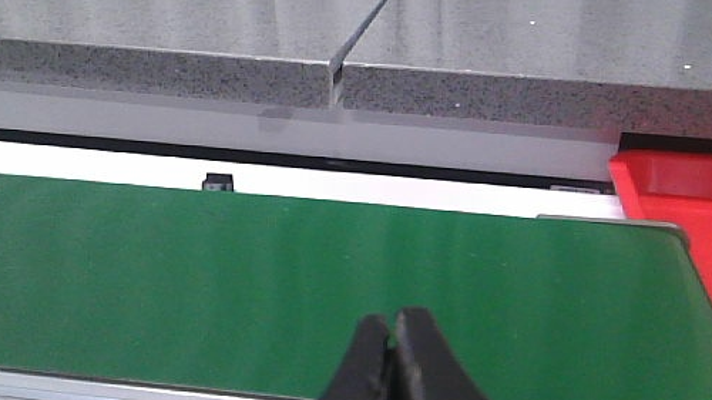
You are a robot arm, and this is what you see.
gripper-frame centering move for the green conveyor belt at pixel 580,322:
Right 8.1 centimetres, then down 9.3 centimetres
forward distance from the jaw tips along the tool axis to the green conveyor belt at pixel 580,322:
16.0 centimetres
